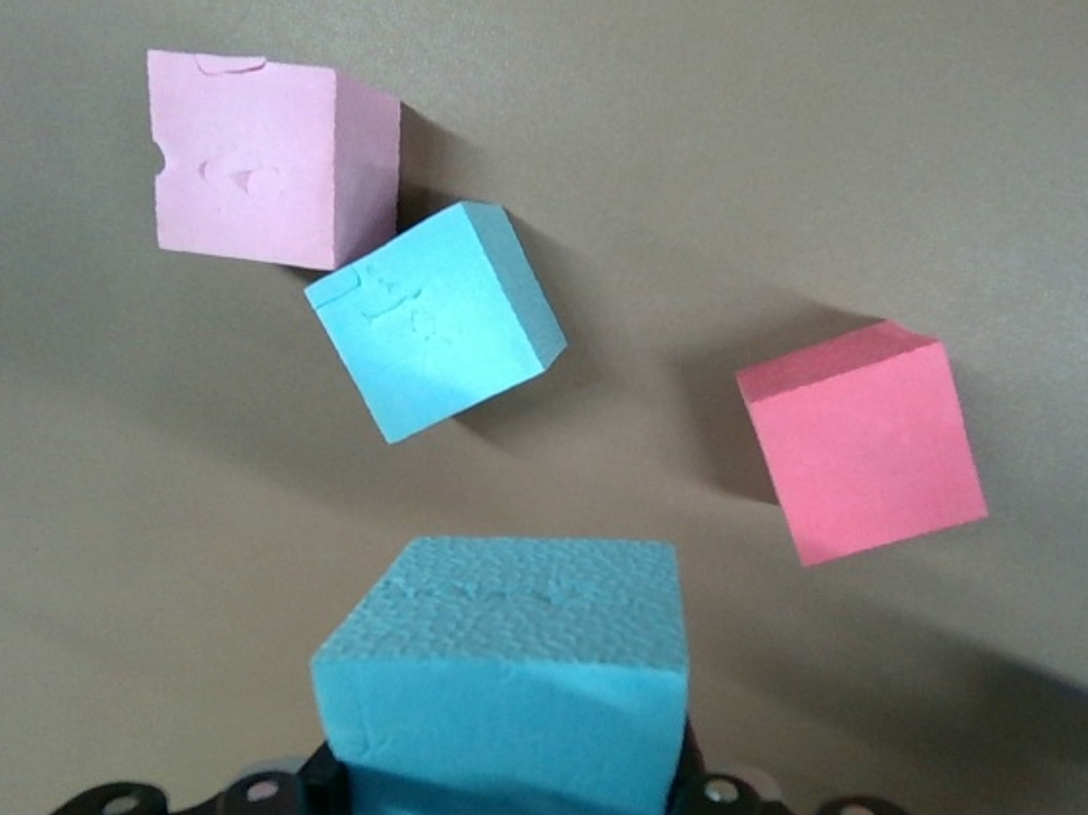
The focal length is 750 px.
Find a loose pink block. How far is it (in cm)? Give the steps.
Location: (263, 159)
Opposite edges: (162, 155), (399, 171)
Span in the image = √((399 - 162)² + (171 - 155)²) = 238 px
True span ≈ 7.9 cm
Distance = focal length × true span / span in the image = 750 × 7.9 / 238 = 24.9 cm
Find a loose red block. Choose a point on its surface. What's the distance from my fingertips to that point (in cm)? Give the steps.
Where the fingertips would meet: at (523, 746), depth ≈ 16.4 cm
Loose red block: at (864, 443), depth ≈ 23.2 cm
Ahead = object depth - fingertip depth = 23.2 - 16.4 = 6.8 cm
Right of the fingertips ≈ 10.2 cm
Down from the fingertips ≈ -6.9 cm
Distance = √(ahead² + right² + down²) = √(6.8² + 10.2² + (-6.9)²) = 14.1 cm
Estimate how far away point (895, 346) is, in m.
0.236
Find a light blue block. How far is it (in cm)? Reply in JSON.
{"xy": [495, 671], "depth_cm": 11.3}
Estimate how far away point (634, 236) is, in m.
0.281
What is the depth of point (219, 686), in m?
0.373
